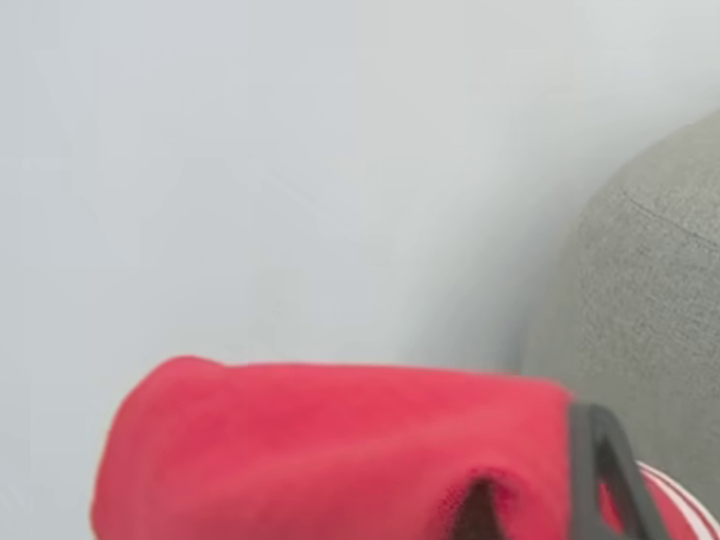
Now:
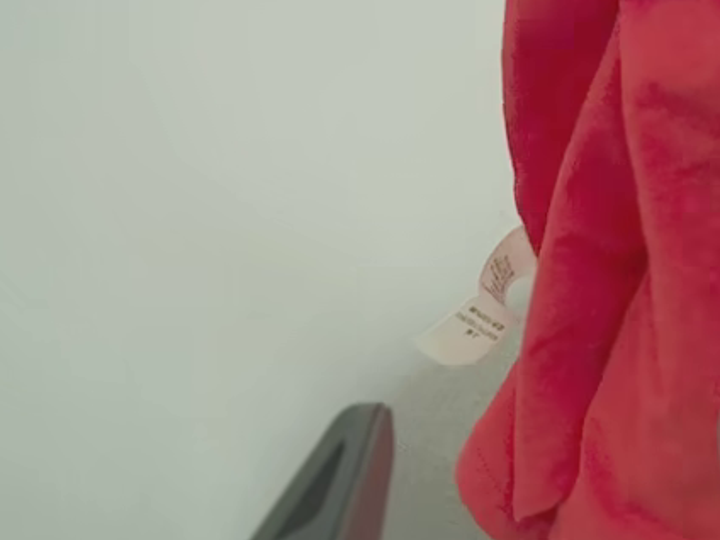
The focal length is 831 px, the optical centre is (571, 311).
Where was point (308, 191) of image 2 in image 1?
out of view
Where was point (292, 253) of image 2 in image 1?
out of view
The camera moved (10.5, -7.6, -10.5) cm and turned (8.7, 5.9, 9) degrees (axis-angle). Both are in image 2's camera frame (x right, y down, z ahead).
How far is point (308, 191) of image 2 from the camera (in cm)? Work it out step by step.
In image 1: out of view, so can't triangulate
Depth ~ 58.9 cm
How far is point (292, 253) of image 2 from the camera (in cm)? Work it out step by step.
In image 1: out of view, so can't triangulate
Depth ~ 59.3 cm
